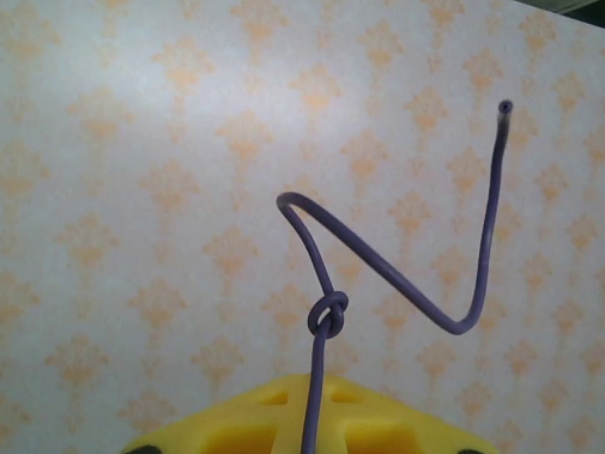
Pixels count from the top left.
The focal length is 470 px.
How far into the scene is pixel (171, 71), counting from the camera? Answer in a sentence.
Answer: From the lens, pixel (171, 71) is about 46.7 centimetres away.
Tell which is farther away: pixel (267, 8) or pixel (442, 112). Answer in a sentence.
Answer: Of pixel (267, 8) and pixel (442, 112), the one farther from the camera is pixel (442, 112).
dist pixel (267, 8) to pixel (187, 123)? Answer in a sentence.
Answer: The distance from pixel (267, 8) to pixel (187, 123) is 14.8 centimetres.
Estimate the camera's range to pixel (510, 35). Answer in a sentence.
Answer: The distance between the lens and pixel (510, 35) is 58.7 centimetres.
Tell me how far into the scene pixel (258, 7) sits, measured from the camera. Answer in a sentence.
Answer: From the look of it, pixel (258, 7) is 48.6 centimetres from the camera.
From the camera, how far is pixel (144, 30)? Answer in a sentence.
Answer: Pixel (144, 30) lies at roughly 45.4 centimetres from the camera.
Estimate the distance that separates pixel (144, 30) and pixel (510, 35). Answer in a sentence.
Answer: Pixel (144, 30) and pixel (510, 35) are 44.0 centimetres apart.
